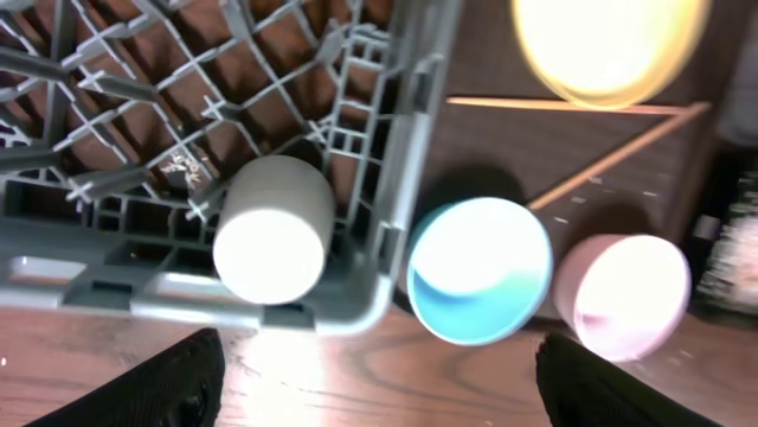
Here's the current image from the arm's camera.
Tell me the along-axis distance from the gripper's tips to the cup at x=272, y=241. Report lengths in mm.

100 mm.

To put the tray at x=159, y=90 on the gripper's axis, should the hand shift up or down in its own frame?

You'd move up.

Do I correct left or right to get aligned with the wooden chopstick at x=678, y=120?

I'd say right.

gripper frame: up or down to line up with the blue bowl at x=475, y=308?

It's down in the gripper's frame.

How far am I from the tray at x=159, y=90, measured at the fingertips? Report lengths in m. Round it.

I'd put it at 0.25 m.

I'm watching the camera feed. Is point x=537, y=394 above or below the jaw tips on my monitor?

Point x=537, y=394 appears below the jaw tips in the shot.

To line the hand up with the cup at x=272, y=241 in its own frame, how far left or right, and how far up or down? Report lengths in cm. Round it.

Shift 6 cm to the left and 3 cm down.

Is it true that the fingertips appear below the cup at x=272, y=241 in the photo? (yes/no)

Yes.

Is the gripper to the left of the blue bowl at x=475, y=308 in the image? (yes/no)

yes

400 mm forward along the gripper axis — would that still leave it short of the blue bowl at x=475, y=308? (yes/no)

no

